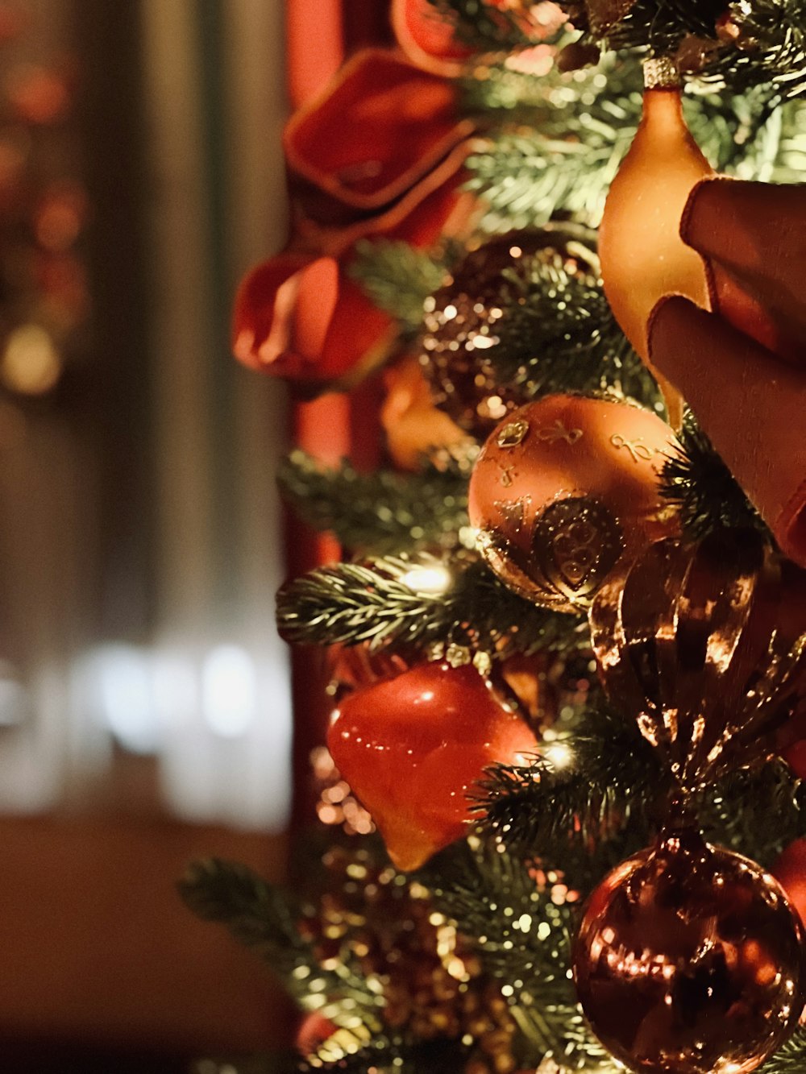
pixel (702, 733) depth (millimetres): 632
true distance pixel (779, 405) to the round ball ornament seen at (567, 496) (millimetres): 110
range delta pixel (368, 84) minus pixel (779, 405) (millimetres): 337
the round ball ornament seen at (567, 496) camera depth (millimetres): 666
pixel (550, 458) camera range (millimetres): 668
